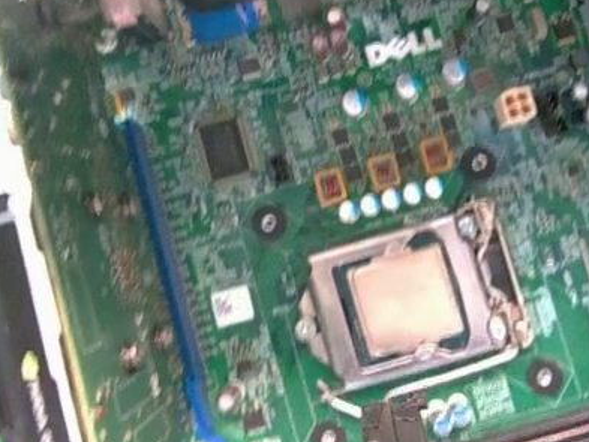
- For this image, determine the depth of the spot at x=270, y=417.
(A) 0.363 m
(B) 0.118 m
(C) 0.207 m
- C
- Which one's further back, the spot at x=131, y=89 or the spot at x=45, y=304?
(A) the spot at x=45, y=304
(B) the spot at x=131, y=89
- B
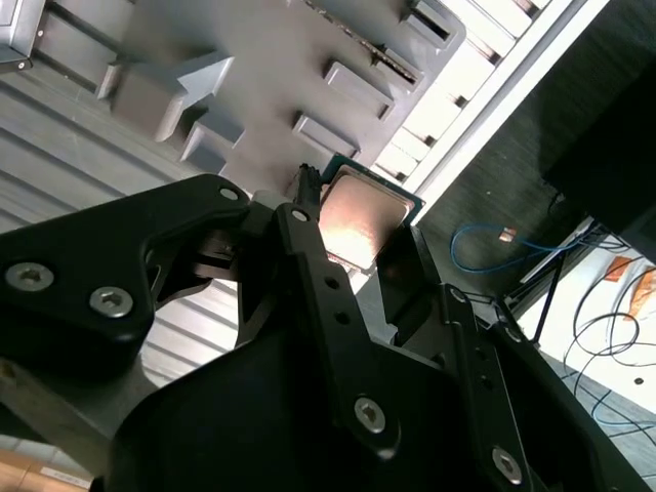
- For this image, determine the depth of the spot at x=356, y=228.
(A) 0.299 m
(B) 0.587 m
(C) 0.152 m
(D) 1.154 m
- C
- Which one's further back, the spot at x=575, y=58 or the spot at x=329, y=238?
(A) the spot at x=329, y=238
(B) the spot at x=575, y=58
- B
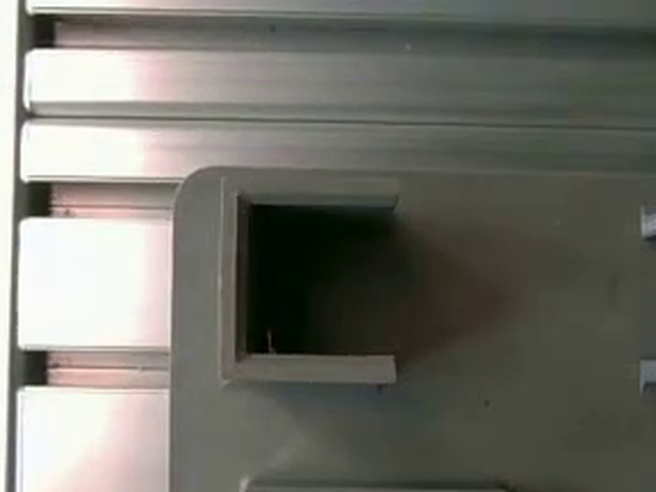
- For this image, determine the depth of the spot at x=486, y=326.
(A) 0.126 m
(B) 0.207 m
- B
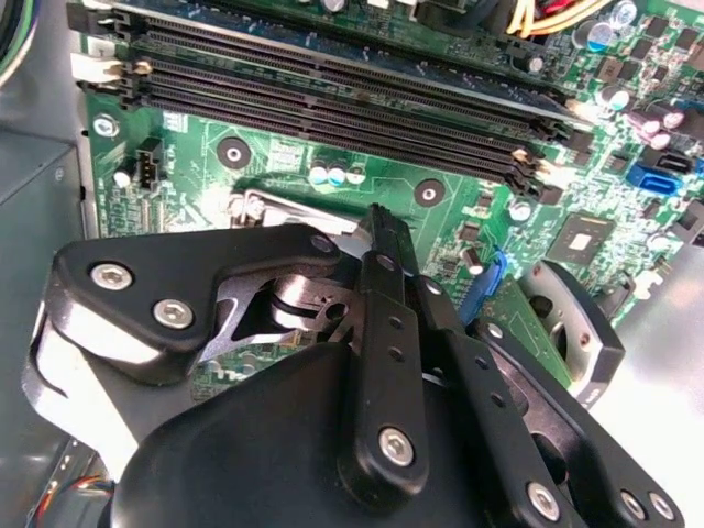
- For this image, determine the depth of the spot at x=168, y=420.
(A) 0.126 m
(B) 0.253 m
(C) 0.511 m
(D) 0.062 m
- D
